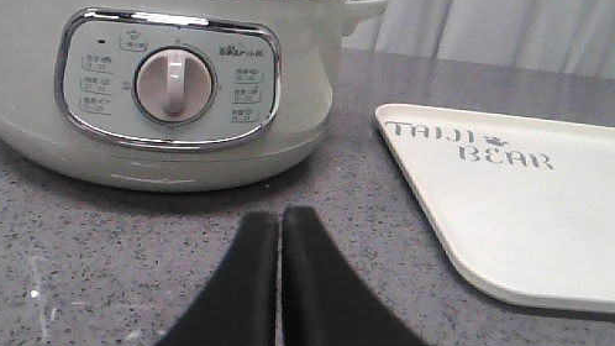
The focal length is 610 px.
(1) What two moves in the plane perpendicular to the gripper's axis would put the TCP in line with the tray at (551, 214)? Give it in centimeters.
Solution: You'd move 19.0 centimeters to the right and 15.5 centimeters down.
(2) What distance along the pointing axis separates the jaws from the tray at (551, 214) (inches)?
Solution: Estimated 9.9 inches.
